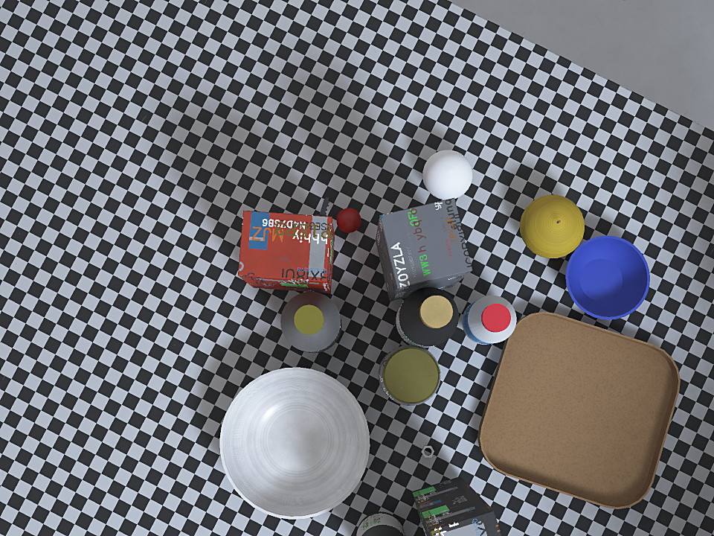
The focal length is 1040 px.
<question>Estimate depth: the bowl at 294,443.
(A) 1.175 metres
(B) 3.177 metres
(C) 5.224 metres
(D) 1.932 metres</question>
<answer>A</answer>
<question>How far is the ball at 447,174 from me, looking through this camera?
(A) 2.077 metres
(B) 6.755 metres
(C) 1.152 metres
(D) 3.746 metres</question>
<answer>C</answer>
<question>The spot at 511,28 to the bowl at 294,443, how far?
(A) 1.216 metres
(B) 0.341 metres
(C) 0.644 metres
(D) 2.298 metres</question>
<answer>A</answer>
<question>How far is the jar at 409,375 from me, looking through this camera?
(A) 1.077 metres
(B) 0.610 metres
(C) 0.346 metres</question>
<answer>A</answer>
<question>closest to cam between the spot at 339,401 and the spot at 511,28?
(A) the spot at 511,28
(B) the spot at 339,401</question>
<answer>B</answer>
<question>So how far away from us is the spot at 553,180 in this picture?
(A) 2.372 metres
(B) 0.314 metres
(C) 0.616 metres
(D) 1.209 metres</question>
<answer>D</answer>
<question>Measure the jar at 409,375 to the ball at 447,174, straight line.
(A) 0.332 metres
(B) 0.233 metres</question>
<answer>B</answer>
<question>Give me the range from the camera to the spot at 62,203.
(A) 0.746 metres
(B) 0.462 metres
(C) 1.204 metres
(D) 0.286 metres</question>
<answer>C</answer>
